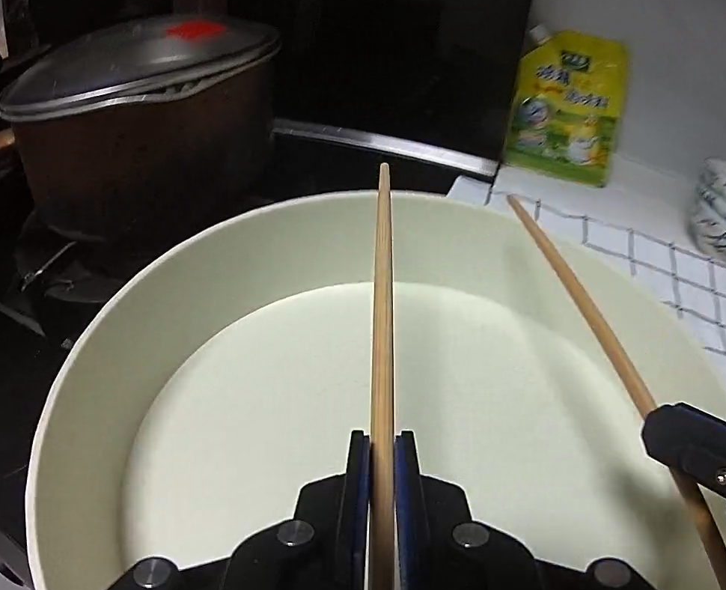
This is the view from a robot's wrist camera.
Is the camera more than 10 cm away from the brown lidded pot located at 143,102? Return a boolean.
true
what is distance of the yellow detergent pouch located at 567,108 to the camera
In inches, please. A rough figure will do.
18 in
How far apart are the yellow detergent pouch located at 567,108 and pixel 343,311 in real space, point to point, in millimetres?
379 mm
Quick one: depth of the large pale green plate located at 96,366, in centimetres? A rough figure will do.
17 cm
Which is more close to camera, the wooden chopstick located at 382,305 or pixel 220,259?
the wooden chopstick located at 382,305
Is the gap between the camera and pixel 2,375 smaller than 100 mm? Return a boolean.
false
